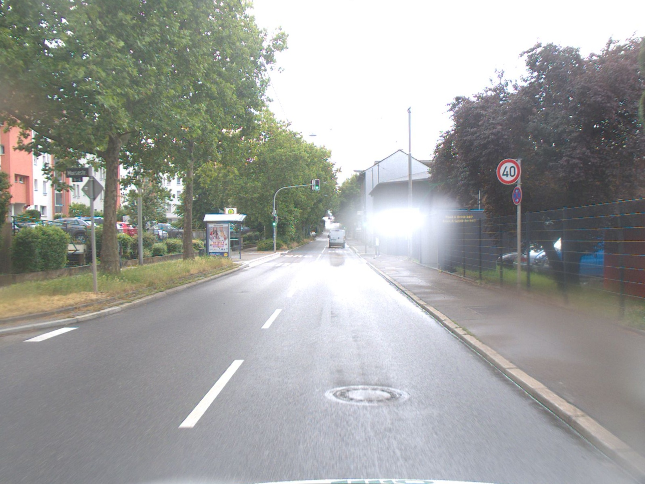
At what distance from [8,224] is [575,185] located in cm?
2022

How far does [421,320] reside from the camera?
12.3 meters

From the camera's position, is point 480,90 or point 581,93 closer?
point 581,93

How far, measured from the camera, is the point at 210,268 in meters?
26.8

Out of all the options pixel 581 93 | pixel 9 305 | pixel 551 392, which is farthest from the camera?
pixel 581 93

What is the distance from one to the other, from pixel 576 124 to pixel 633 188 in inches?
82.7

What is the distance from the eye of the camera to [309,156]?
7292cm

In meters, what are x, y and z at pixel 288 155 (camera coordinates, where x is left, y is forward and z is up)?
(3.32, 64.15, 8.07)

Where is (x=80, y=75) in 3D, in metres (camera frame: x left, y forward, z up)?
(5.07, 13.83, 3.33)

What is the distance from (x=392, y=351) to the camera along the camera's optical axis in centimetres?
896

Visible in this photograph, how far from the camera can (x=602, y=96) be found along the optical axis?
1472 centimetres

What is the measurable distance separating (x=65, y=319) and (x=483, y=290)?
10296mm

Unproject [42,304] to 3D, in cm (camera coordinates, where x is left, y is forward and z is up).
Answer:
(532, 1262, -114)

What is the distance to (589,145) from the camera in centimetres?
1559

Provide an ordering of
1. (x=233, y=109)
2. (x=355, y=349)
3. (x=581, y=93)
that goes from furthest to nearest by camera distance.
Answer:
(x=233, y=109) > (x=581, y=93) > (x=355, y=349)

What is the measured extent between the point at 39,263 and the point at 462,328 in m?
20.1

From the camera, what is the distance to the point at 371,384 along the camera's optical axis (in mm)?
6969

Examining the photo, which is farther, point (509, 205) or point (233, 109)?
point (233, 109)

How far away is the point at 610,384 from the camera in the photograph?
6.27 metres

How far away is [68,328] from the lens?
37.2 feet

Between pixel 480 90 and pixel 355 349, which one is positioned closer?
pixel 355 349

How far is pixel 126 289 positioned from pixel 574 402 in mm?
12500

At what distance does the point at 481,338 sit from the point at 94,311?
7.60m
